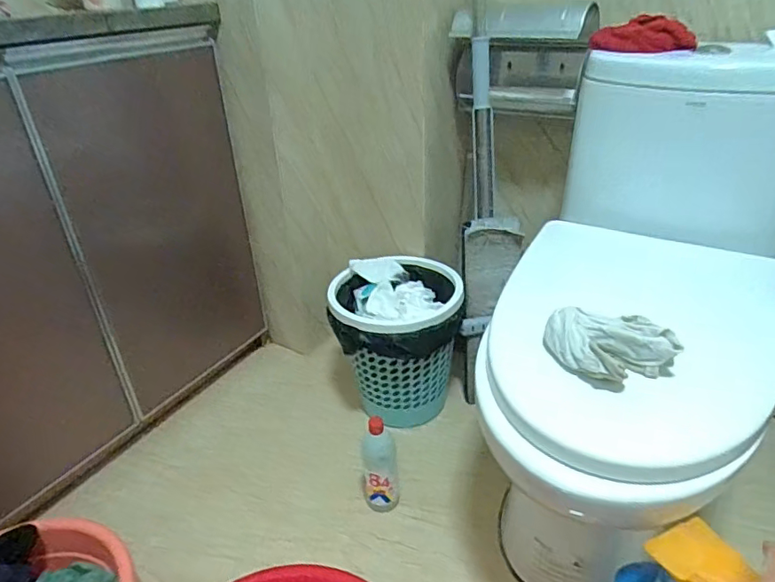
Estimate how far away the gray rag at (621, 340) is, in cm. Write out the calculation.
Edge pixels: (544, 331), (683, 349)
Real size ≈ 16.3 cm
Apparent size = sqrt((683 - 544)^2 + (349 - 331)^2) = 140 px
Focal length ≈ 530 px
Depth = focal length * real size / apparent size = 530 * 16.3 / 140 = 61.7 cm
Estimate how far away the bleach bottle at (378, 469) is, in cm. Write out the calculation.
Edge pixels: (376, 416), (382, 511)
Real size ≈ 16.7 cm
Apparent size = sqrt((382 - 376)^2 + (511 - 416)^2) = 95 px
Depth = focal length * real size / apparent size = 530 * 16.7 / 95 = 93.2 cm
